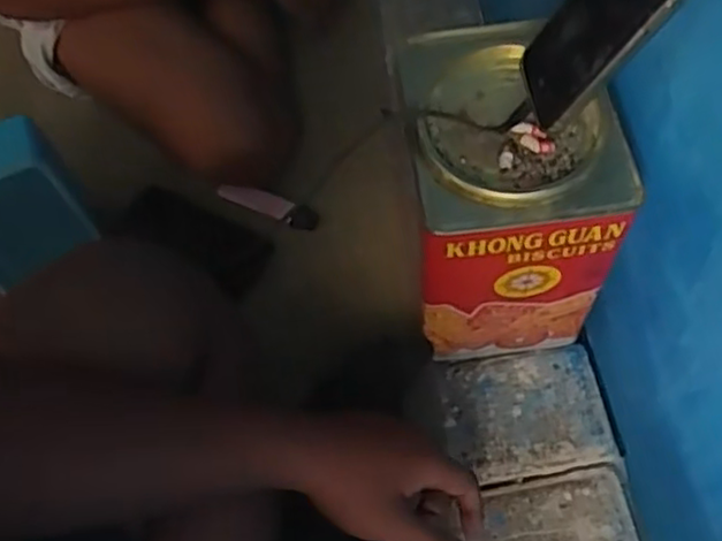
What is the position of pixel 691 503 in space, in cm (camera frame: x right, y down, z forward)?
(22.5, 15.8, 51.6)

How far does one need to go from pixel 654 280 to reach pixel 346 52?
16.59 inches

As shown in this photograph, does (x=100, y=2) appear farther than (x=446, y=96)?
Yes

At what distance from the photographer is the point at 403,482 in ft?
1.652

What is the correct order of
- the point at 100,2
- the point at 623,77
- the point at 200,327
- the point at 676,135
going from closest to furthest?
the point at 676,135
the point at 623,77
the point at 200,327
the point at 100,2

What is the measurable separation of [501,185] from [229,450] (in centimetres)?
24.6

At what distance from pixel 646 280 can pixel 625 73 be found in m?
0.149

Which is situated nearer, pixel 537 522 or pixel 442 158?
pixel 442 158

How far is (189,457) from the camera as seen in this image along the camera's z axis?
18.76 inches

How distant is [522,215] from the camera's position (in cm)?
47.5

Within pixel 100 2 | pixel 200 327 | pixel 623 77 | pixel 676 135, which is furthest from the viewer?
pixel 100 2

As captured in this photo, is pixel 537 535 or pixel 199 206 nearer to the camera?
pixel 537 535

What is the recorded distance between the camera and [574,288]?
1.866 feet

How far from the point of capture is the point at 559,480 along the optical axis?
63.6 centimetres

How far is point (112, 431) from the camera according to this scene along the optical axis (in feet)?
1.519

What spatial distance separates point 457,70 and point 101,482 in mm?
355

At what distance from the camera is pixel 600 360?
66.4 cm

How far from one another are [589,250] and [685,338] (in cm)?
8.3

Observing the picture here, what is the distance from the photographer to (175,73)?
76.2 centimetres

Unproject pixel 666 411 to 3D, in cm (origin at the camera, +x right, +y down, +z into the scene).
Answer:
(21.5, 9.9, 53.4)

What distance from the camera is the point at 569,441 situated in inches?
24.82

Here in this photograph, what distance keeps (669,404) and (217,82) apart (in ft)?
1.705

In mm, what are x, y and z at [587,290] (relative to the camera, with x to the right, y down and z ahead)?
(175, 15, 579)
